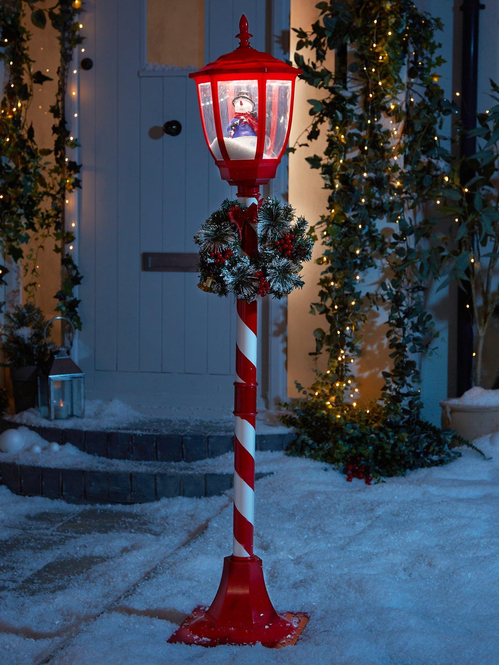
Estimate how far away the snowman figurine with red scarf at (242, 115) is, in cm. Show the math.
Edges: (240, 91), (243, 136)
True size ~ 14.9 cm
Apparent size = sqrt((243 - 240)**2 + (136 - 91)**2) = 45 px
Focal length ~ 750 px
Distance from the camera = focal length * true size / apparent size = 750 * 14.9 / 45 = 248.3 cm
